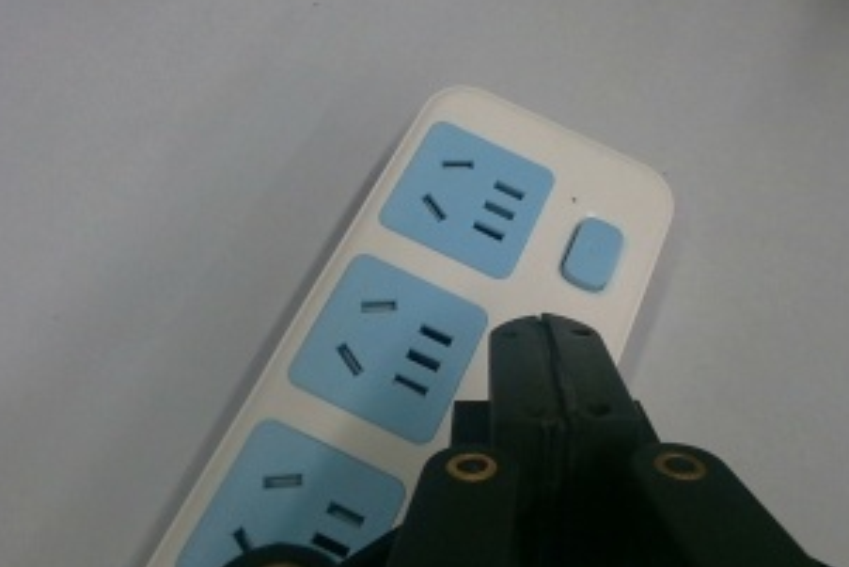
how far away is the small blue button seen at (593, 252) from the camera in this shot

Approx. 14.9 centimetres

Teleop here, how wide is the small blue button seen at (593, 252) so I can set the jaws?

Approx. 1.2 centimetres

